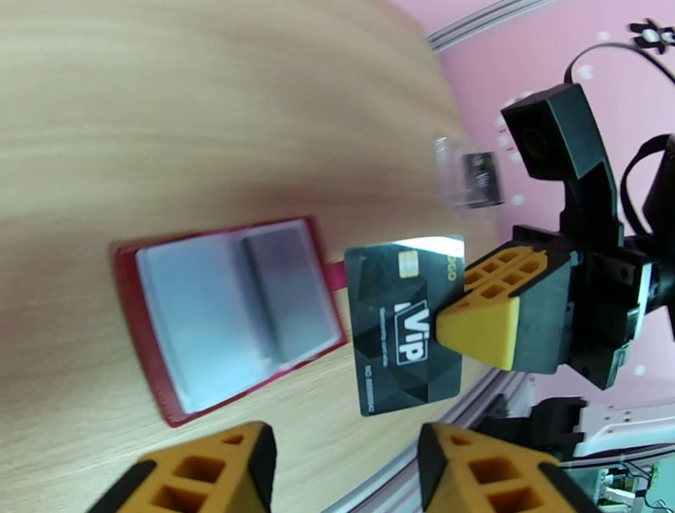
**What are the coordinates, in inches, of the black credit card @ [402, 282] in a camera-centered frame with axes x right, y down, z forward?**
(1.0, 0.3, 6.0)

